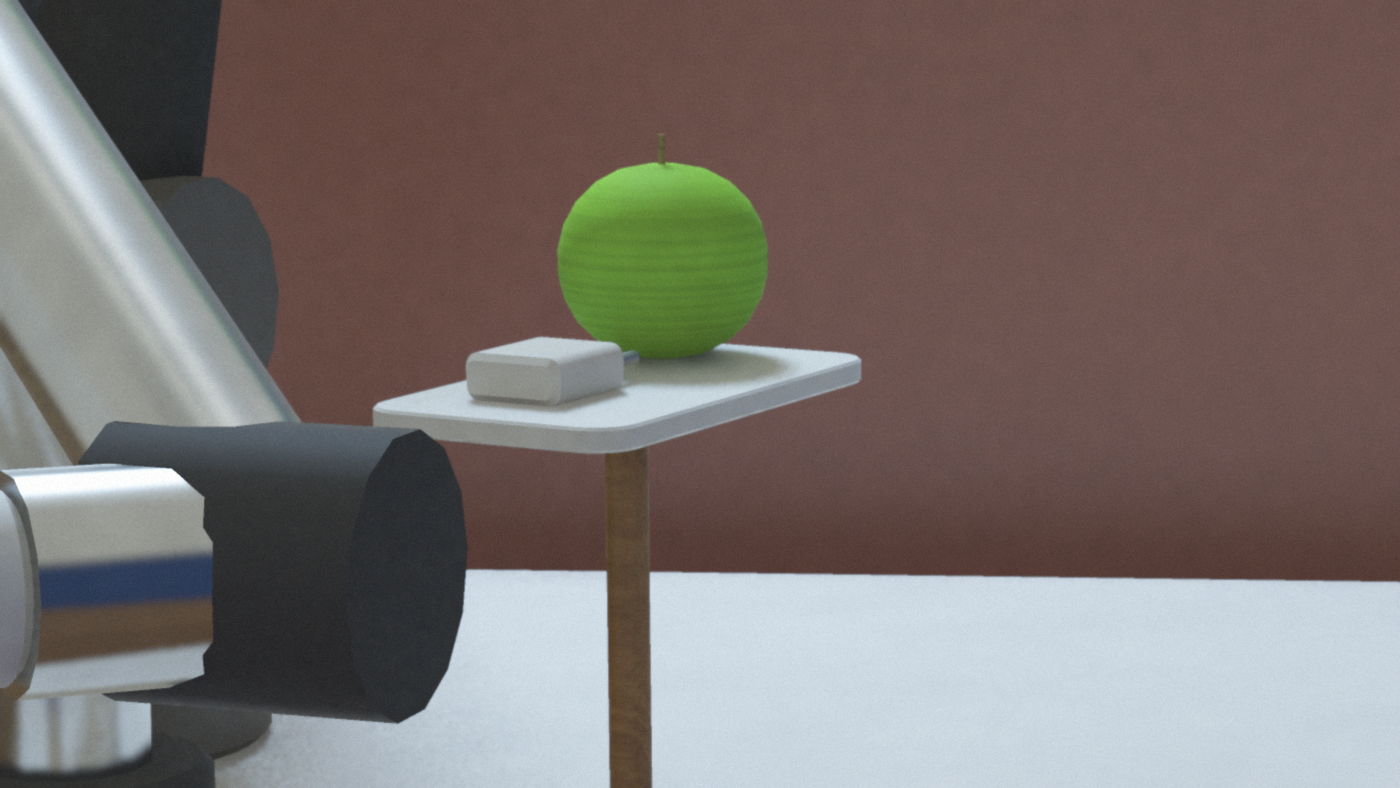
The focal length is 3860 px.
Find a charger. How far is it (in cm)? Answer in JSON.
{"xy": [546, 371], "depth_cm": 121.3}
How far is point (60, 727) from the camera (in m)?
1.305
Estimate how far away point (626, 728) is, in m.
1.279
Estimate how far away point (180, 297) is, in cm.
105.8
